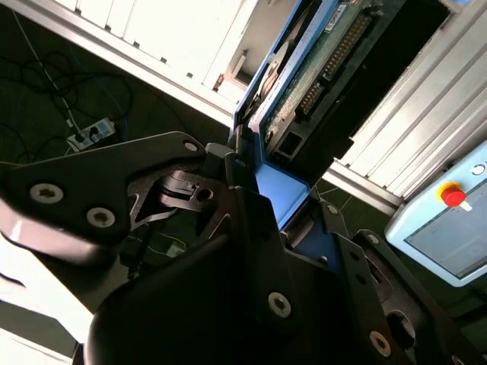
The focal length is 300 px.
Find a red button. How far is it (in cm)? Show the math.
Pixel: (453, 197)
Endpoints: (445, 203), (460, 189)
Span in pixels = √((460 - 445)² + (203 - 189)²) = 21 px
Actual span ≈ 2.8 cm
Distance = focal length · actual span / span in pixels = 300 · 2.8 / 21 = 40.0 cm
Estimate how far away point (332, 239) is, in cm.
10.4
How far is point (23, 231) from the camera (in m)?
0.063
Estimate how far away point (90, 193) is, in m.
0.073
